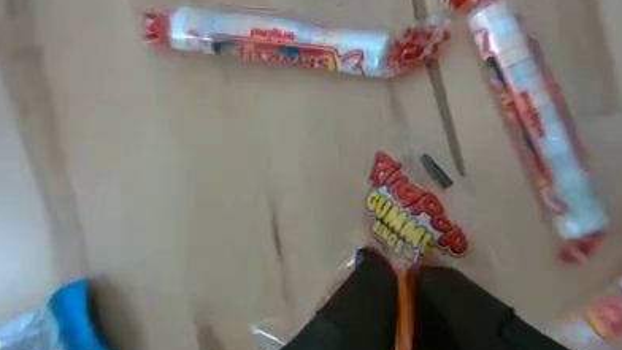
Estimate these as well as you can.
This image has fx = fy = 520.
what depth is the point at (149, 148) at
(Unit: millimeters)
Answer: 162 millimeters from the camera.
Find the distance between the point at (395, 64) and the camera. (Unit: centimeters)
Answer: Close to 13.5 centimeters.
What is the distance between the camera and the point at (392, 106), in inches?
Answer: The depth is 5.6 inches.
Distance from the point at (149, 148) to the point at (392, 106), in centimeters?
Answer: I get 7.5 centimeters.
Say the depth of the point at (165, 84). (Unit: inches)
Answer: That's 6.3 inches.
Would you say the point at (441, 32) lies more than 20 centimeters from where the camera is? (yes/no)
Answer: no
